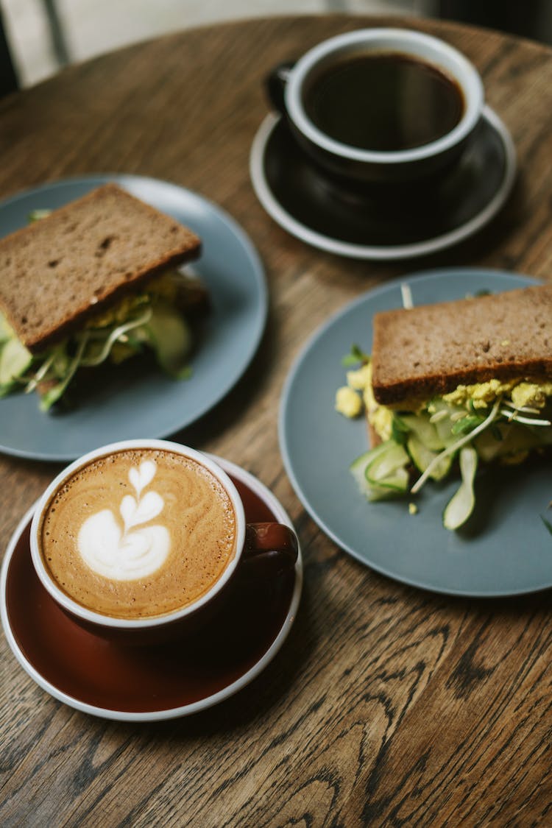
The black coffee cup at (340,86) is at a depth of 0.683 m.
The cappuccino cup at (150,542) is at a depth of 0.530 m.
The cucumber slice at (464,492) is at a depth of 0.577 m.
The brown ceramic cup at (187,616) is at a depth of 0.509 m.
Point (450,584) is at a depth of 0.554 m.
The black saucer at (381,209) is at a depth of 0.686 m.
